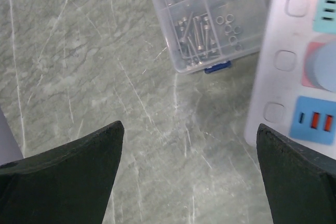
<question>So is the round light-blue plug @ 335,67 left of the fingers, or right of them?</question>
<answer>Right.</answer>
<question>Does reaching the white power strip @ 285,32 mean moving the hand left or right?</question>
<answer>Right.</answer>
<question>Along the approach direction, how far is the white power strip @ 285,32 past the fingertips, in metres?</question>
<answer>0.070 m.</answer>
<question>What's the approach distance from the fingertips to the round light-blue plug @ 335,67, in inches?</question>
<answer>1.4 in.</answer>
